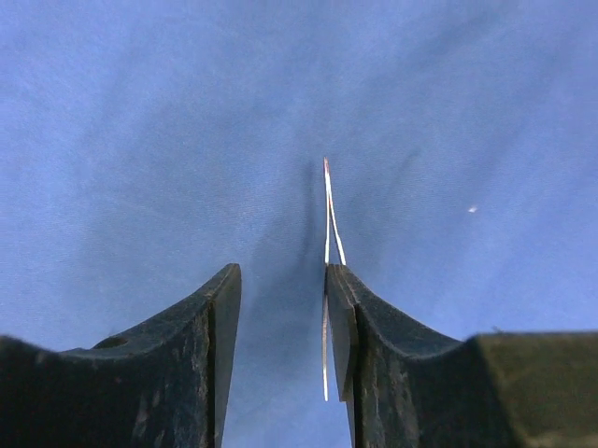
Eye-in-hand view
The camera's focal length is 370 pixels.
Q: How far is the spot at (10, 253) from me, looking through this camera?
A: 6.5 in
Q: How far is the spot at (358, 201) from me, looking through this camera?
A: 7.0 in
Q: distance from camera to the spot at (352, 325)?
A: 3.5 in
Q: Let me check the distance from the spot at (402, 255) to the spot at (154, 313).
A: 4.9 in
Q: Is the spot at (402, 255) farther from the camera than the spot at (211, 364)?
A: yep
